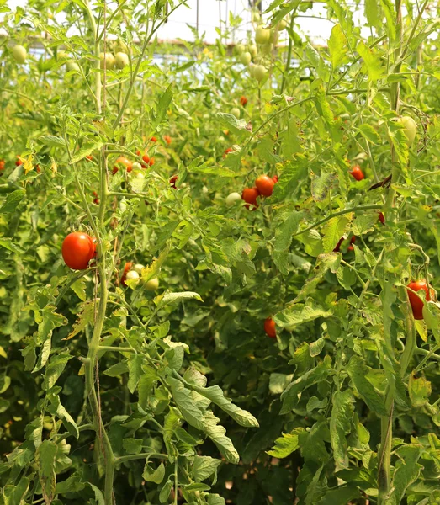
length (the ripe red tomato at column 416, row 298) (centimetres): 6.2
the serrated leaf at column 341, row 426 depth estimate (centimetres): 143.3
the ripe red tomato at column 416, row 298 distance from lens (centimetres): 148.6
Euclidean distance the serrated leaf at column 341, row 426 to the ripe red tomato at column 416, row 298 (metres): 0.240
